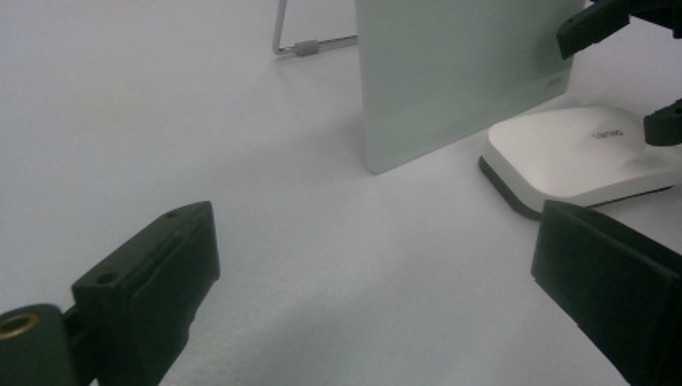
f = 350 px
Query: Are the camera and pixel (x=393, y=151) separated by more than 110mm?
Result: yes
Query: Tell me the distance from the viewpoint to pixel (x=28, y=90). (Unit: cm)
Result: It's about 21.6cm away.
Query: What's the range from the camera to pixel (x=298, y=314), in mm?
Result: Pixel (x=298, y=314) sits about 139mm away.
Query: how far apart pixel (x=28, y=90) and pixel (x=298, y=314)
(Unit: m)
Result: I'd say 0.224m.
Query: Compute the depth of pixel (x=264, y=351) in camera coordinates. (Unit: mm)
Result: Around 128mm.
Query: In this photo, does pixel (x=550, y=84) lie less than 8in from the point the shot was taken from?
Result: no
